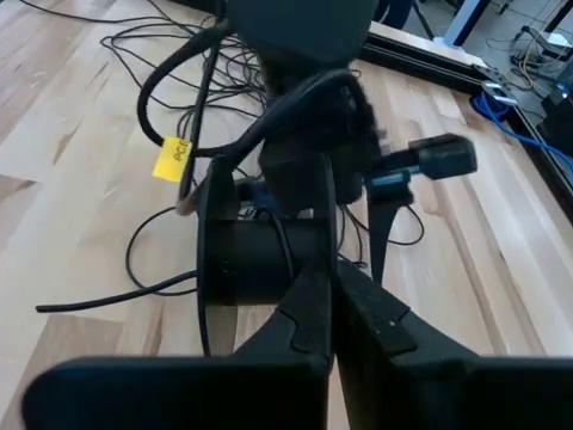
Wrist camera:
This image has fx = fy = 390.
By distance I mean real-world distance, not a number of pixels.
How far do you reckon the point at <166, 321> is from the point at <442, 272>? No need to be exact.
about 0.25 metres

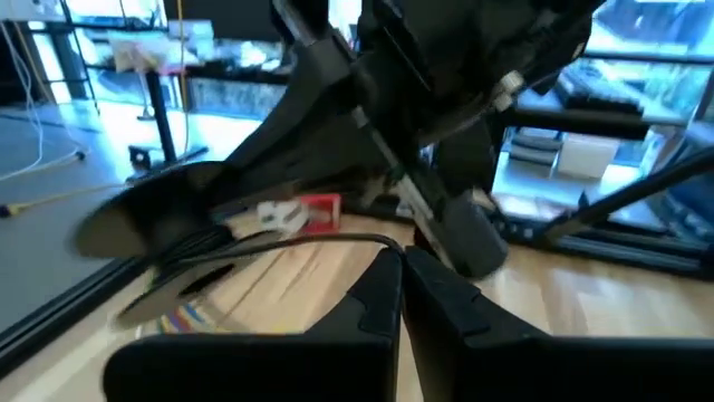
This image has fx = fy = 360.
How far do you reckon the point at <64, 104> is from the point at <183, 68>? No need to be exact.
about 3.23 metres

